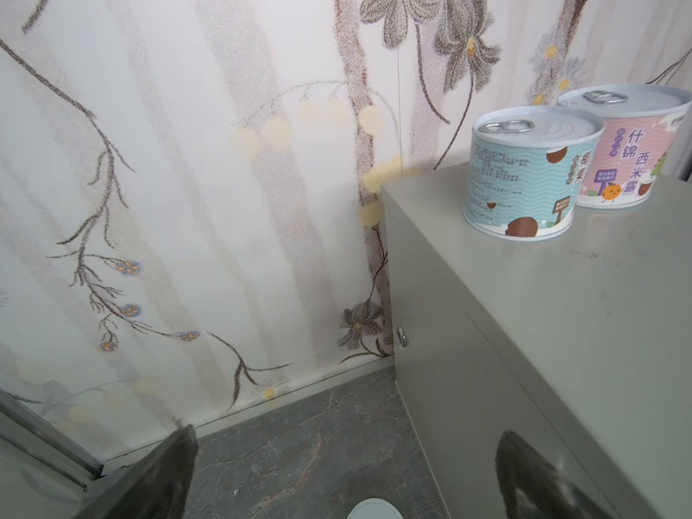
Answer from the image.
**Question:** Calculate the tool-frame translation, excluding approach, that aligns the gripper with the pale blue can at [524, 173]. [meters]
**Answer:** Right: 0.113 meters / up: 0.053 meters.

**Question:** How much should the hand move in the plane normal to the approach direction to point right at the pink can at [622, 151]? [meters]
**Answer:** Right: 0.189 meters / up: 0.062 meters.

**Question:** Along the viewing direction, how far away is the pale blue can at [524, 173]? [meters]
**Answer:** 0.186 meters.

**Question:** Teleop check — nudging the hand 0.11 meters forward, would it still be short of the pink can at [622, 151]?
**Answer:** Yes.

